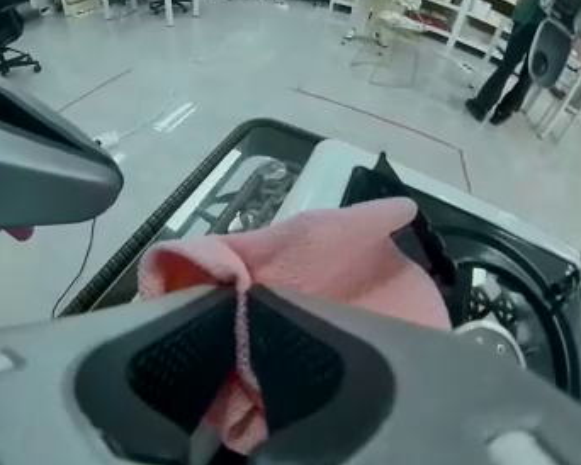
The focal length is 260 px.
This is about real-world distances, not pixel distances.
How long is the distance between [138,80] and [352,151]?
187.3cm

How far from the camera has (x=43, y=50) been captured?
4.767 ft

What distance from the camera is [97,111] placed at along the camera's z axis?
115.0 cm

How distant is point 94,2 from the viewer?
2.11 metres

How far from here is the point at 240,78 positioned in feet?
5.00

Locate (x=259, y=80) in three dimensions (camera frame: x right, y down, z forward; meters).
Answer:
(-0.194, -1.034, 1.539)

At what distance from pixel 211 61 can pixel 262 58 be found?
1.400ft

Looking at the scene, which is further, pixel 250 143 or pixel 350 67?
pixel 350 67

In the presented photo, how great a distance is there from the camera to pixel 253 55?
5.774ft

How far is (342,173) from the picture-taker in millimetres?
177

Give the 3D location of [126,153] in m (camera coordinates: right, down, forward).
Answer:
(-0.793, -0.350, 1.041)

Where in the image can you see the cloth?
[338, 255]

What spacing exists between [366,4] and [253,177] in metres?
2.99

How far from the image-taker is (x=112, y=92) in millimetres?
1255

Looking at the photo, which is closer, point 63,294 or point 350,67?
point 63,294

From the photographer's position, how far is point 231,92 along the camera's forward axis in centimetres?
141.6

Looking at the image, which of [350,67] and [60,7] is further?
[60,7]

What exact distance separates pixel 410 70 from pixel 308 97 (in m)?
1.33
